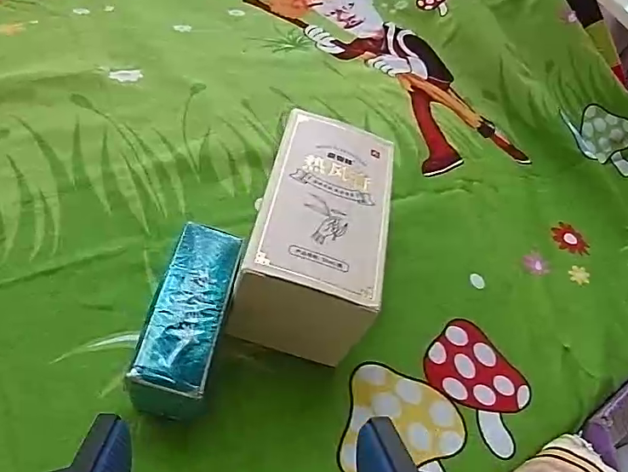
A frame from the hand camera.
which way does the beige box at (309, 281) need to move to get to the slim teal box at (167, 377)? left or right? left
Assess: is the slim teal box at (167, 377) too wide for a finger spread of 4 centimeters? no
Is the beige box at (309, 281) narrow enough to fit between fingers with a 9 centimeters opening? yes
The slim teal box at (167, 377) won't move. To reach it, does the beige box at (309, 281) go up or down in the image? down
